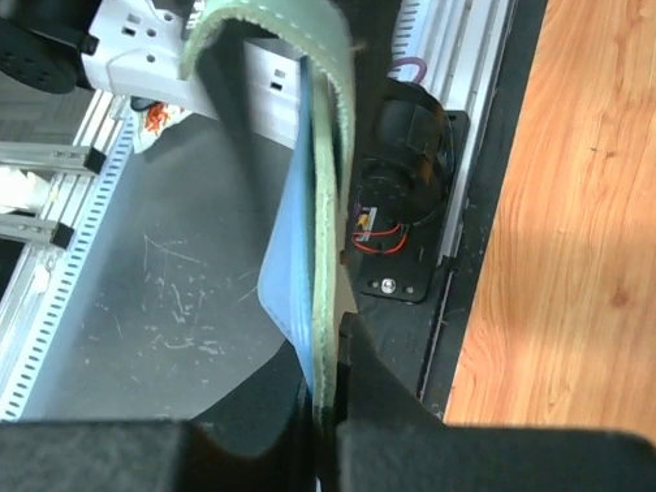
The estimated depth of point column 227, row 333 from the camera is 22.9 inches.
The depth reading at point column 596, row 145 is 19.1 inches.
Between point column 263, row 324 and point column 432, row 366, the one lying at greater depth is point column 263, row 324.
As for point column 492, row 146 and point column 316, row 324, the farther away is point column 492, row 146.
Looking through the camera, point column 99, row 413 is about 24.2 inches away.
